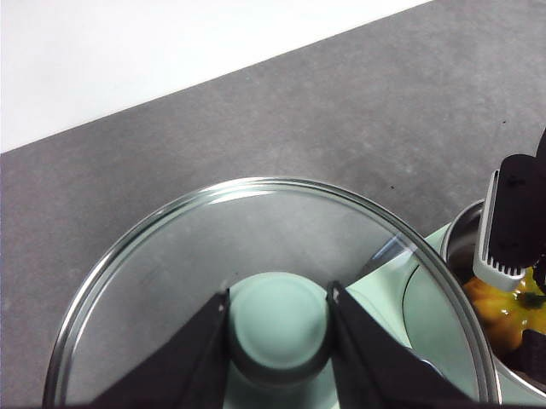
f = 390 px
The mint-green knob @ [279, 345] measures 2.6 centimetres across.
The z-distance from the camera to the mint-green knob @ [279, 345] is 10.0 centimetres.
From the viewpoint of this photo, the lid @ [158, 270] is 16.6 centimetres away.
